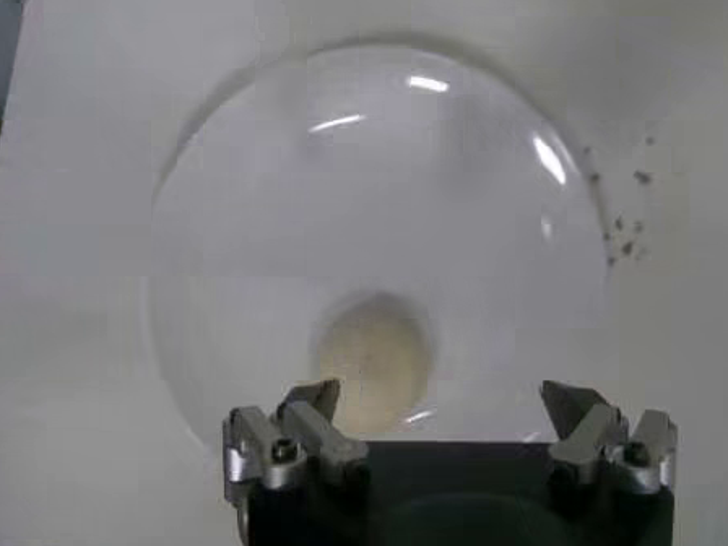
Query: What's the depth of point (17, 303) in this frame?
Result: About 14.6 inches
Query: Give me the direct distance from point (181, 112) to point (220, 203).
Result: About 2.7 inches
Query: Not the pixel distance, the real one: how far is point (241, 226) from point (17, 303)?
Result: About 6.0 inches
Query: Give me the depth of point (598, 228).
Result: About 14.4 inches
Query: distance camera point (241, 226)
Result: About 14.4 inches
